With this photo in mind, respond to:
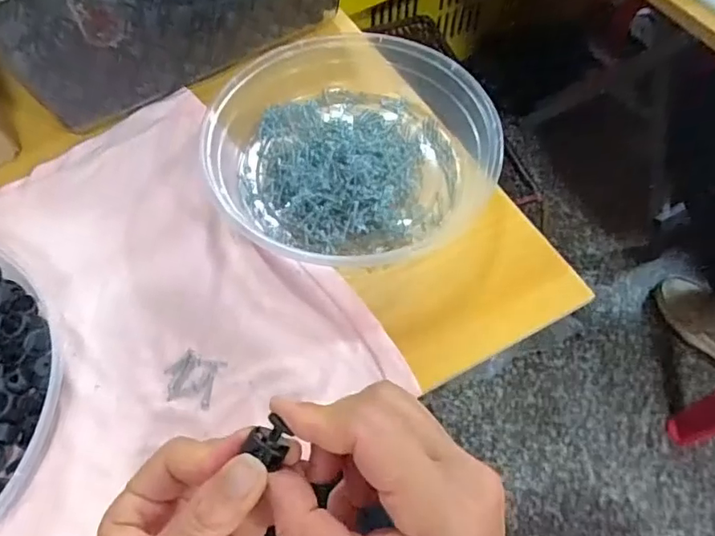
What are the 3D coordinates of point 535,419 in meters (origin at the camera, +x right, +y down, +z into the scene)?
(0.272, 0.233, 0.865)

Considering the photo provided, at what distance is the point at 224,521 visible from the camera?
203mm

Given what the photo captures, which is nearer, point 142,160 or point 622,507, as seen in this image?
point 142,160

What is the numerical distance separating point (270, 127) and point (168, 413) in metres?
0.23

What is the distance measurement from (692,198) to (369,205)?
0.73m

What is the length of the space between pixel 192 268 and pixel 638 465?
758 millimetres

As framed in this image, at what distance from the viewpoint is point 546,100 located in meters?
1.10

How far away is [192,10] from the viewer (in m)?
0.39

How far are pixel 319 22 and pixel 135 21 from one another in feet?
0.55

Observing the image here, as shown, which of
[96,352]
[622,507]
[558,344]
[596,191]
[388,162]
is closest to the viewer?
[96,352]

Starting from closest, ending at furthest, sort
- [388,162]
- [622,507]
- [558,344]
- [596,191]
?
[388,162] → [622,507] → [558,344] → [596,191]

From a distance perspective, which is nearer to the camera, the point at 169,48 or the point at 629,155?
the point at 169,48

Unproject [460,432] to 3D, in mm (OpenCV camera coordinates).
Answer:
(156, 253, 852)

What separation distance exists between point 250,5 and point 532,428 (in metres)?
0.72

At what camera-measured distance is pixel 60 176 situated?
0.41m

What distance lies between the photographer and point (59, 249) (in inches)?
14.86

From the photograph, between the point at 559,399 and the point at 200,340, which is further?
the point at 559,399

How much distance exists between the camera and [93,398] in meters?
0.33

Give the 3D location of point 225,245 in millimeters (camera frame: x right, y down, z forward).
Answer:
(-93, -15, 374)

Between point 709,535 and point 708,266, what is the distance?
15.07 inches

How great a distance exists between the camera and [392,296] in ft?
1.20

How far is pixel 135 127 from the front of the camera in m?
0.44

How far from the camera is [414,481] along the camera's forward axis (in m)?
0.19
